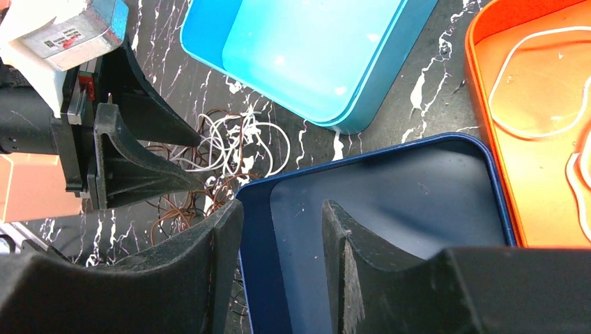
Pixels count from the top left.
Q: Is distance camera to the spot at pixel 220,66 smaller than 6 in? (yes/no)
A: no
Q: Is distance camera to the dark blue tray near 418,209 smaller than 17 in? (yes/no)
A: yes
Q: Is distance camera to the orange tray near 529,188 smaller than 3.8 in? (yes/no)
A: no
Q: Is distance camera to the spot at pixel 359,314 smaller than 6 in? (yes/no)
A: yes
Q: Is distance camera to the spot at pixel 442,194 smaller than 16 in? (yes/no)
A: yes
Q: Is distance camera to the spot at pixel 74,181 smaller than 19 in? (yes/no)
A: yes
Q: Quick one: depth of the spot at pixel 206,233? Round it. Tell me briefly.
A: Close to 4 in.
